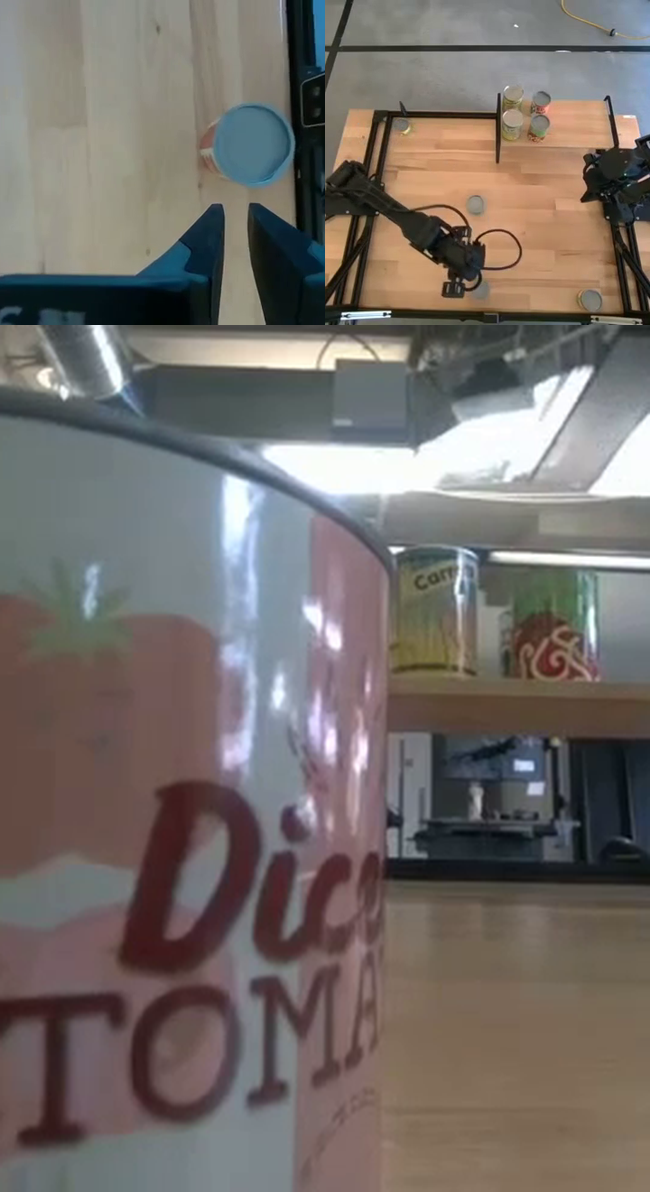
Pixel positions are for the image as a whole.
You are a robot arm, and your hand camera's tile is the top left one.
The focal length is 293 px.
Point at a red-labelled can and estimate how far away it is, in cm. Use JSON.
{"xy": [250, 144], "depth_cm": 22.1}
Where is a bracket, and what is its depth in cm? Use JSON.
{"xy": [311, 99], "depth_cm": 25.9}
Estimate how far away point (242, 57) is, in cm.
27.7
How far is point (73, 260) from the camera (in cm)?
25.1
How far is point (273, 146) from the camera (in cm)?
22.5
